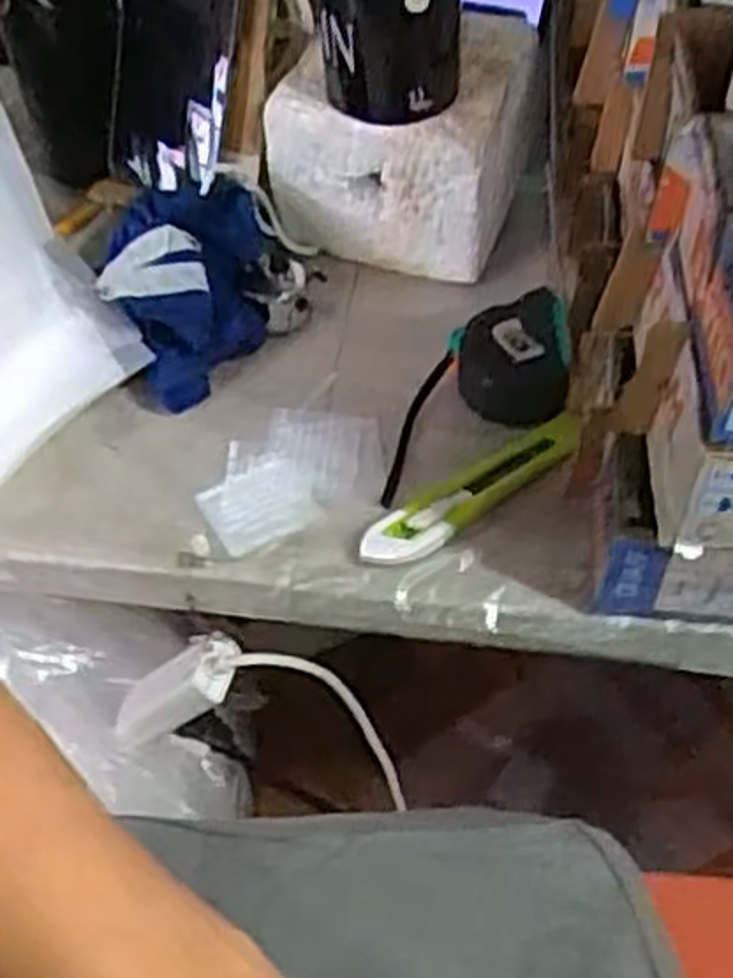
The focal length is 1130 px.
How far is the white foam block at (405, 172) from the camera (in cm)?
74.9
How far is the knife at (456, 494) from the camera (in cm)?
64.8
